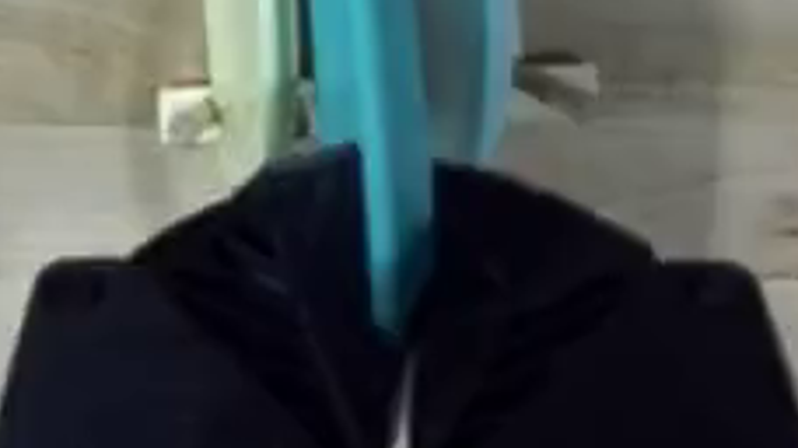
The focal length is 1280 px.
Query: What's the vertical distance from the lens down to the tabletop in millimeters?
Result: 380 mm
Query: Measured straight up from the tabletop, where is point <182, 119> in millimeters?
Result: 16 mm
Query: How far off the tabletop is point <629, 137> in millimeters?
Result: 0 mm
